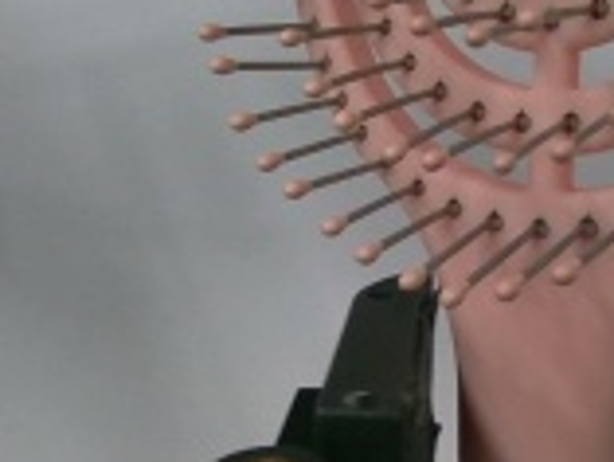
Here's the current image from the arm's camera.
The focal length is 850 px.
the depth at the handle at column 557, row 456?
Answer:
8.2 centimetres
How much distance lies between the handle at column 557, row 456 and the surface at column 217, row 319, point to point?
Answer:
13.5 centimetres
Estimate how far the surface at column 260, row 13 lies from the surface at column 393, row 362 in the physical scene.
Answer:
23.3 centimetres
